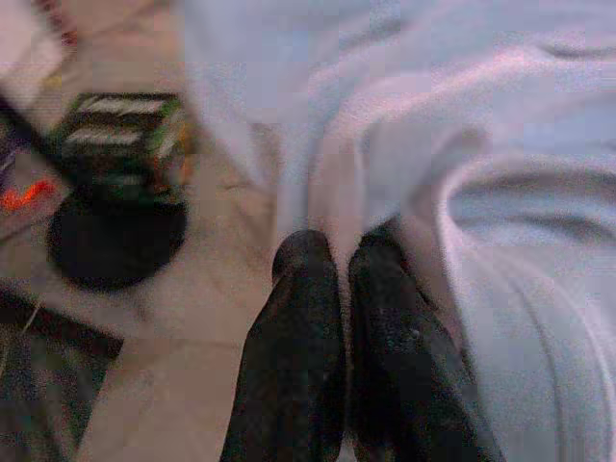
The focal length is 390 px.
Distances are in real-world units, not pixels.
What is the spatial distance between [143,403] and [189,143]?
0.561 m

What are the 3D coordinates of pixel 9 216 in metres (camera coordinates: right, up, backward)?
(-0.702, 0.041, -0.897)

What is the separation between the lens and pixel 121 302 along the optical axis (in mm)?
824

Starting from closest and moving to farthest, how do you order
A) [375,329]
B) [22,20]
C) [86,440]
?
[375,329]
[86,440]
[22,20]

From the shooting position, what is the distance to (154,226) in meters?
0.865

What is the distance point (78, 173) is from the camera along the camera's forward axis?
0.764m

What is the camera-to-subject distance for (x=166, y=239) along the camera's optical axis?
85.4 centimetres

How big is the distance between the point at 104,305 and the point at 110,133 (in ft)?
1.194

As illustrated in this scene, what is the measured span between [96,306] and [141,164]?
1.040 feet

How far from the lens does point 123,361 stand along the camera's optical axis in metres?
0.772

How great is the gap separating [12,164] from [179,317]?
0.586 meters

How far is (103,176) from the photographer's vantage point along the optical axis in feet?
2.713

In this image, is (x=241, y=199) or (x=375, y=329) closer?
(x=375, y=329)

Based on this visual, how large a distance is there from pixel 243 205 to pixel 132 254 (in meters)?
0.264

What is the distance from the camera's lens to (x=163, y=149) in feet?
2.637

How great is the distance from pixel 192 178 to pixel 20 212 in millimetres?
401

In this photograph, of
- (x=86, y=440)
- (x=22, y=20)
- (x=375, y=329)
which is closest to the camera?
(x=375, y=329)

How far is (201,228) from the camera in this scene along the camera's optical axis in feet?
2.887

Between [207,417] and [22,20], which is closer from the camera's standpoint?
[207,417]

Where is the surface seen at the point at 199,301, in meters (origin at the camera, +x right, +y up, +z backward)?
(-0.235, -0.144, -0.819)

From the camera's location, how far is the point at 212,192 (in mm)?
912

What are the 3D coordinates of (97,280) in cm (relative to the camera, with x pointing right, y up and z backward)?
(-45.5, -10.0, -82.4)
